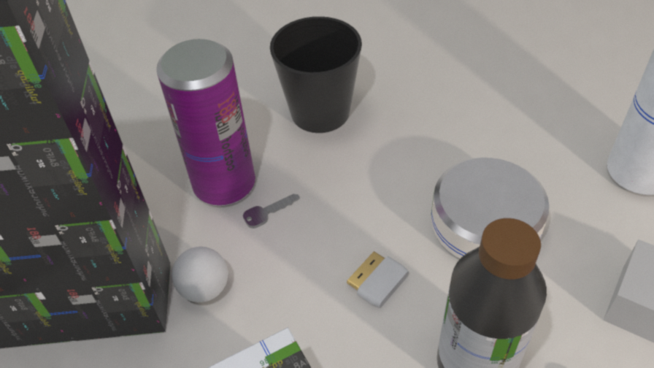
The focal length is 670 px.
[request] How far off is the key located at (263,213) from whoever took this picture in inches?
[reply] 21.2
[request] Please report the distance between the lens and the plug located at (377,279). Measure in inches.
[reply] 19.2
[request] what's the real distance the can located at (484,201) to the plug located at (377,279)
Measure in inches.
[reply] 3.8
